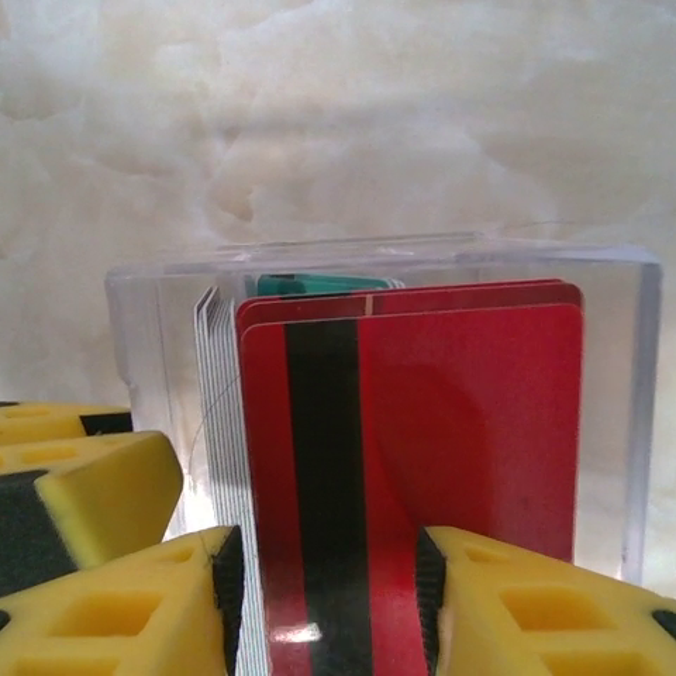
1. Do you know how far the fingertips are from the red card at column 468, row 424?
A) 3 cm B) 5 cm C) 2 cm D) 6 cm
A)
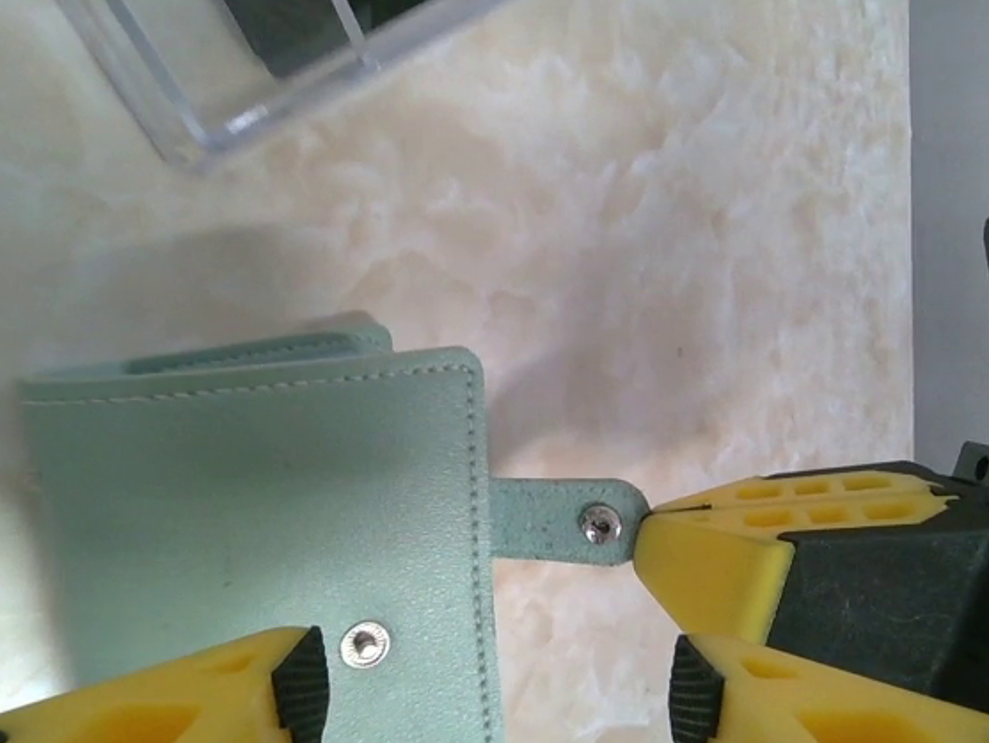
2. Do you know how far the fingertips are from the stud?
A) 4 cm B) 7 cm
A)
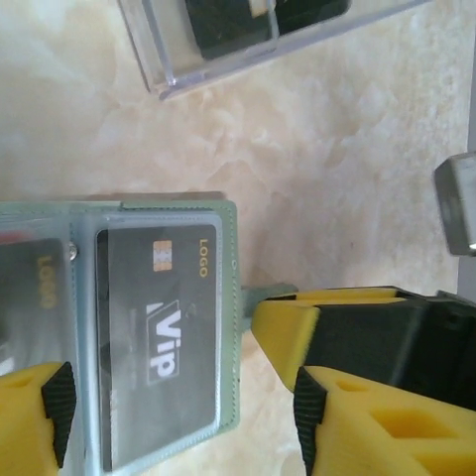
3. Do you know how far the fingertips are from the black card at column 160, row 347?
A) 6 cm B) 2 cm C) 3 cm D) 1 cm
A)
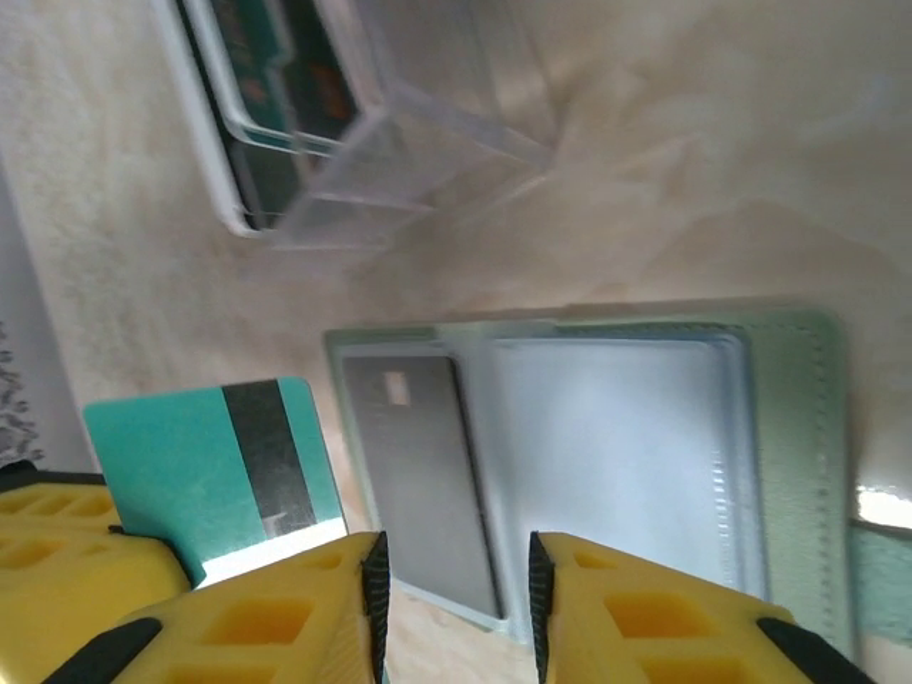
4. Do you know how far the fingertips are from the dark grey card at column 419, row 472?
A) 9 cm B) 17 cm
A)
